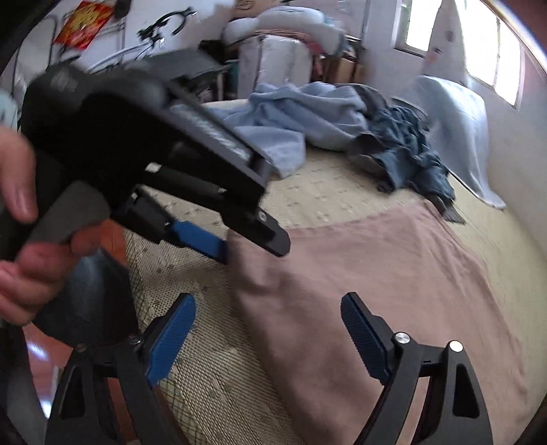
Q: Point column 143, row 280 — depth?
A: Approximately 6.5 inches.
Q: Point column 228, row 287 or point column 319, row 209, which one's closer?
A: Point column 228, row 287.
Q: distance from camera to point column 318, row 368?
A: Approximately 4.4 inches.
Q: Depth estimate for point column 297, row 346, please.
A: Approximately 4.9 inches.
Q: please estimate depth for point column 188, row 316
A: Approximately 3.9 inches.
